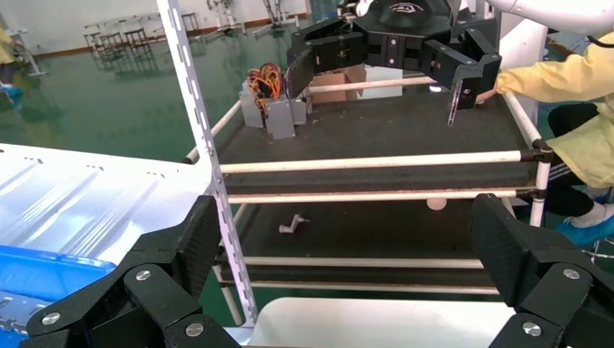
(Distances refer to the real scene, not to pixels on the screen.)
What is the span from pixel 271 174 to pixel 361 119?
1.960 ft

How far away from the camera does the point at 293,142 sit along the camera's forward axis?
1.564 metres

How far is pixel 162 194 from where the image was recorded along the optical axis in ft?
2.158

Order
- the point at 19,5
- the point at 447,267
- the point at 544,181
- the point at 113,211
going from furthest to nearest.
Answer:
the point at 19,5
the point at 447,267
the point at 544,181
the point at 113,211

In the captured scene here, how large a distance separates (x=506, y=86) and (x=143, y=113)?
4.241m

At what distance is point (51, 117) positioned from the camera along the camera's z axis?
183.91 inches

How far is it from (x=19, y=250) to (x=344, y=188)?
0.897 m

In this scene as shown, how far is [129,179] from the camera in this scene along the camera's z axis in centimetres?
69.2

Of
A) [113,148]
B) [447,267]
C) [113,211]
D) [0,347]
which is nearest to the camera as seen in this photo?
[0,347]

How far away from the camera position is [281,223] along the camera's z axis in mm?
1806

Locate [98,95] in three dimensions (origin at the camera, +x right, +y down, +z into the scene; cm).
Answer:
(-268.1, -101.6, 522.3)

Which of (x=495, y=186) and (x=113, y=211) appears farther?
(x=495, y=186)

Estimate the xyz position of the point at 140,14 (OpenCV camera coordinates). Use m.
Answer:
(-2.611, -2.518, 6.389)

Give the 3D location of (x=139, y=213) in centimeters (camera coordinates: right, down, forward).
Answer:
(-25.6, 6.1, 61.4)

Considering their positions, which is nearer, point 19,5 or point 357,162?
point 357,162

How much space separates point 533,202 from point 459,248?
1.487ft

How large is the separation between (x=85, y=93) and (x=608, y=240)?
5.707 metres

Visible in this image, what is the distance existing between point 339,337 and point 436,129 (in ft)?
3.368

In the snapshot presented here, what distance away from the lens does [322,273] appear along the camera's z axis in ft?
5.361

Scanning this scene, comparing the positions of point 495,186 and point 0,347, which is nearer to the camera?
point 0,347

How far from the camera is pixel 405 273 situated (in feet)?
5.132

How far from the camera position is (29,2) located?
618.2cm

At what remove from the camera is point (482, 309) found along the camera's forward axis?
2.451ft
